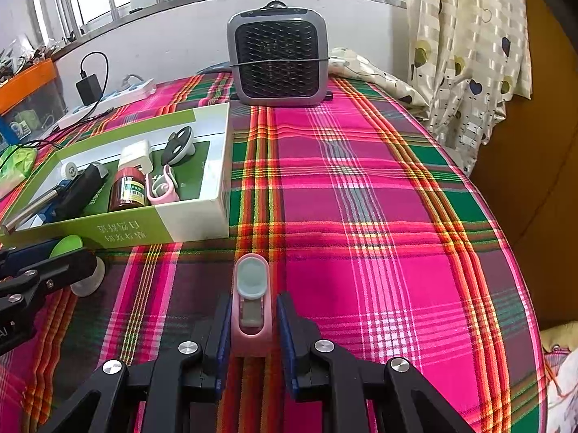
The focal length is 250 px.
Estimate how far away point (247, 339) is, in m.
0.099
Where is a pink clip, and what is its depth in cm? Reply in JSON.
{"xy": [250, 291], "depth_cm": 11.1}
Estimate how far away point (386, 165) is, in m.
0.190
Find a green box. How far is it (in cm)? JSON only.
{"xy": [203, 218], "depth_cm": 14.3}
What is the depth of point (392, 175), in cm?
18.4
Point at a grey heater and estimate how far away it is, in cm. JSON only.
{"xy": [277, 44], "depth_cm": 21.6}
